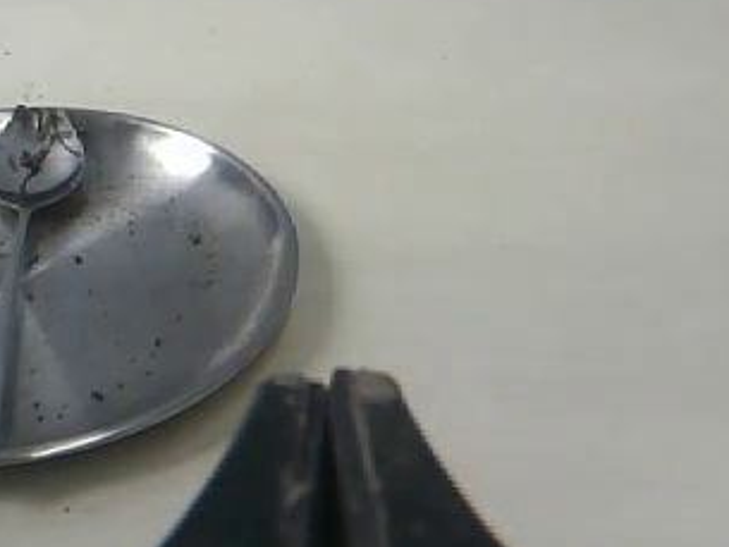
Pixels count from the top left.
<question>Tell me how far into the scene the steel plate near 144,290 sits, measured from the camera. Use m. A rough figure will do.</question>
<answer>The camera is 0.43 m from the steel plate near 144,290.</answer>
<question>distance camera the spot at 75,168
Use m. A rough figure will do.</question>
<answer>Estimated at 0.45 m.</answer>
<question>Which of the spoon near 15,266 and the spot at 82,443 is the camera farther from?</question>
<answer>The spoon near 15,266, by depth.</answer>
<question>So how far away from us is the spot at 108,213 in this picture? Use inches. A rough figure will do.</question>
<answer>That's 18 in.</answer>
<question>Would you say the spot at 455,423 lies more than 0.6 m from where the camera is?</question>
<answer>No</answer>
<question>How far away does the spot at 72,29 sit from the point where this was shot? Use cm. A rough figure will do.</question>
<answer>That's 59 cm.</answer>
